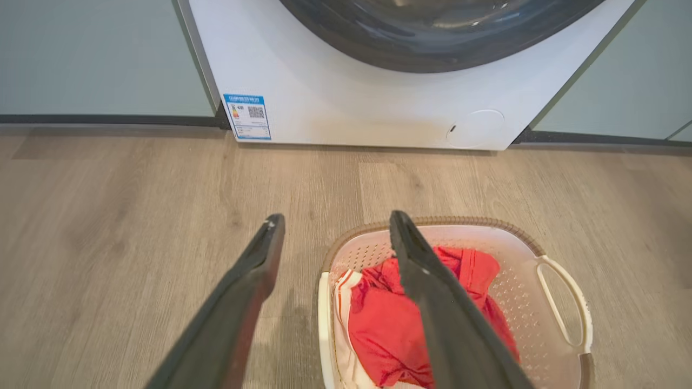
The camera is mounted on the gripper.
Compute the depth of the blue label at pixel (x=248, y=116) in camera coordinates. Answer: 49.1 centimetres
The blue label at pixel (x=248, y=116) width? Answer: 7.0 centimetres
